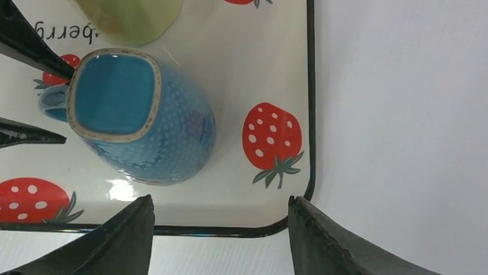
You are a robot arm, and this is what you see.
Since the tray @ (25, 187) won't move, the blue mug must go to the left in the image to meet it.
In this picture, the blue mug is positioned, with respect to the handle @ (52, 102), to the right.
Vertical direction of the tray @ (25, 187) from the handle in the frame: down
